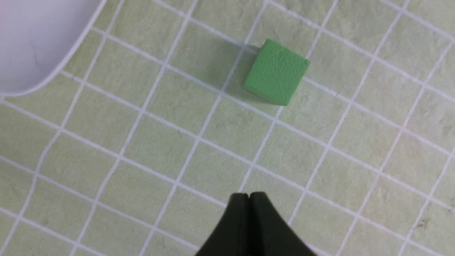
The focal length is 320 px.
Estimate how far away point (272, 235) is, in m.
0.084
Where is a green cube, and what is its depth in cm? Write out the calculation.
Pixel: (278, 68)
Endpoints: (263, 97), (288, 49)
Size in the image = √((288 - 263)² + (97 - 49)²) = 54 px
Real size ≈ 3.7 cm
Depth = focal length · real size / size in the image = 320 · 3.7 / 54 = 21.9 cm
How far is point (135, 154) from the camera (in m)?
0.259
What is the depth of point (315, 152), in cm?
26.6
